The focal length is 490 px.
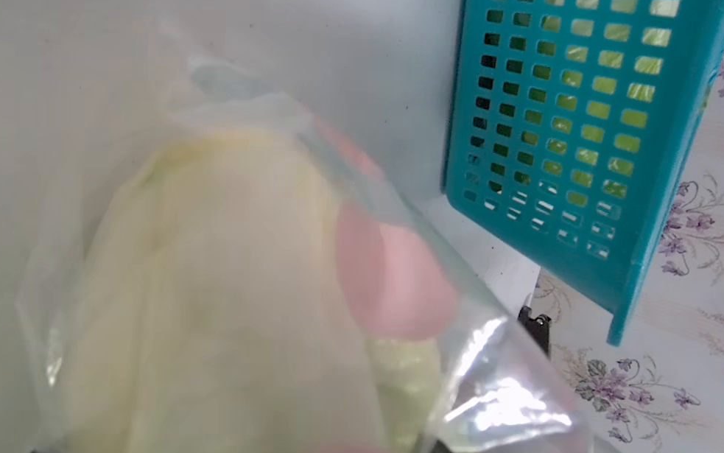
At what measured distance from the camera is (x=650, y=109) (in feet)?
0.760

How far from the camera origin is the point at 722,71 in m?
0.700

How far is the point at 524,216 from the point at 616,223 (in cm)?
4.4

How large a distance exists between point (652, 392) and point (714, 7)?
707 millimetres

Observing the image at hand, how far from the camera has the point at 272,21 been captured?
0.147 meters

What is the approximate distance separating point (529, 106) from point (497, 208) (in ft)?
0.197

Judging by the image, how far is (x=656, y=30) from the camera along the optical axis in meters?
0.221

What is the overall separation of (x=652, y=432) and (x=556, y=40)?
0.716 metres

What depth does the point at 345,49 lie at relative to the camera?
19.2cm

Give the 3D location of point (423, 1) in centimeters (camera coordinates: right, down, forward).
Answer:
(2.7, -9.9, 23.9)

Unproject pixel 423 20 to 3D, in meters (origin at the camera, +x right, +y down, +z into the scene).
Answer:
(0.027, -0.093, 0.244)

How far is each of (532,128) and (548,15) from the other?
51 millimetres

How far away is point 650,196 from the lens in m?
0.243

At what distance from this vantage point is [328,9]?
0.173m

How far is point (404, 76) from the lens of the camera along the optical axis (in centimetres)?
24.5

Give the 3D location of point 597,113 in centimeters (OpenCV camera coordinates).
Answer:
(10.0, -4.8, 24.9)

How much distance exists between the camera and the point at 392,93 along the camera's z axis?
0.239 meters

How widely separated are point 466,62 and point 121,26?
21.4 centimetres
